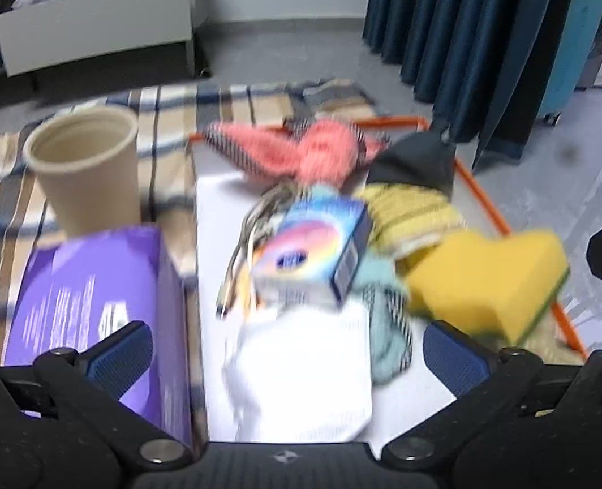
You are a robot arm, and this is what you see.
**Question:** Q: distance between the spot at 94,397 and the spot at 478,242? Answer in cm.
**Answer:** 21.4 cm.

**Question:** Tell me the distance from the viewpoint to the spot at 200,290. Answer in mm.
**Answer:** 271 mm.

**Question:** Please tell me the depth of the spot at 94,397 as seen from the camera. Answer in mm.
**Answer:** 72 mm.

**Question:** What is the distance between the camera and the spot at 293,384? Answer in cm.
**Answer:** 18.7 cm.

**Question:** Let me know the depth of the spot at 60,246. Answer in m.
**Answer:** 0.213 m.

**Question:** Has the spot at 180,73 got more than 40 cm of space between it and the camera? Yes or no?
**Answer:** Yes.

